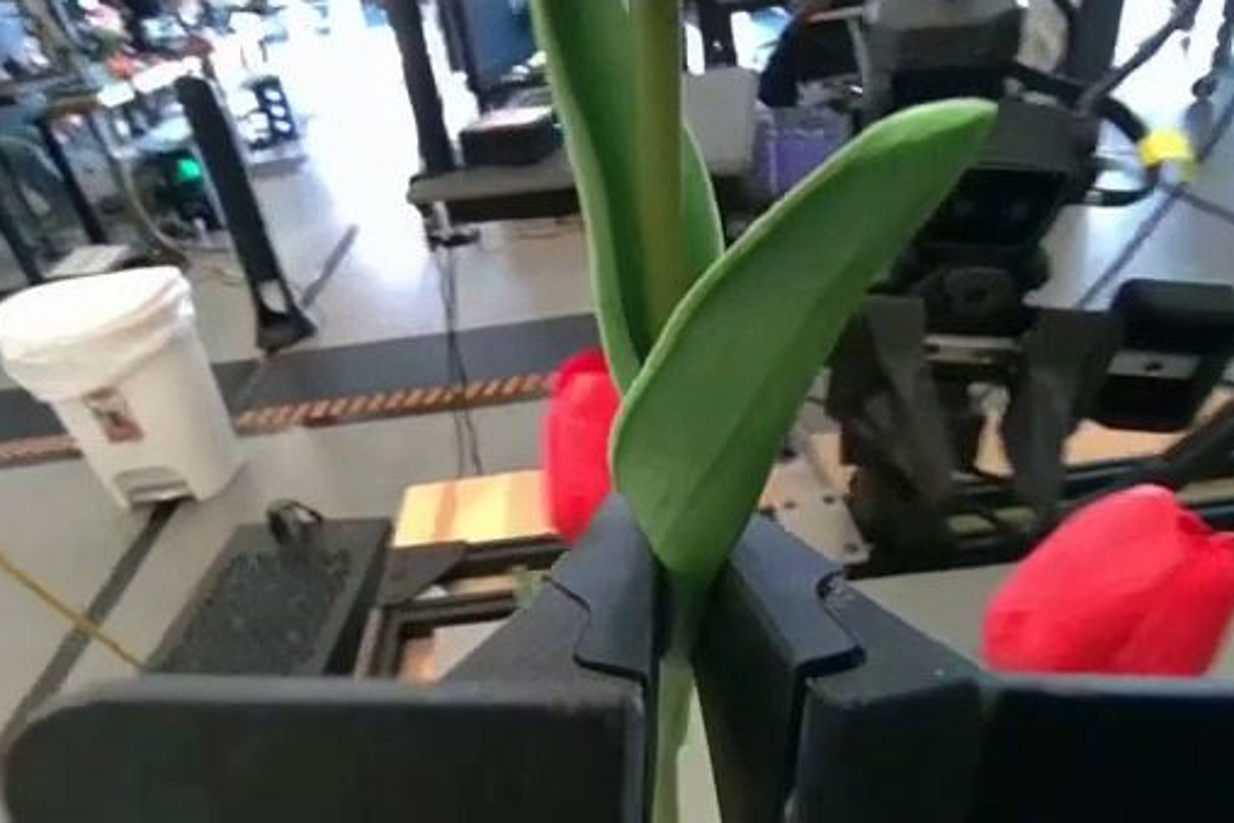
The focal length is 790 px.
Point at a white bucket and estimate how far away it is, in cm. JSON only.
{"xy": [95, 336], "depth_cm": 189.5}
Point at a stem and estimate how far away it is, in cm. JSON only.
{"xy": [657, 103], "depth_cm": 8.3}
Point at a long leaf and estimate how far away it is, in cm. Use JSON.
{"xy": [581, 20], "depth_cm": 8.5}
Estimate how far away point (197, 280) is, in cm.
373.0
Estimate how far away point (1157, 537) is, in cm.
11.9
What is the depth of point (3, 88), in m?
3.259
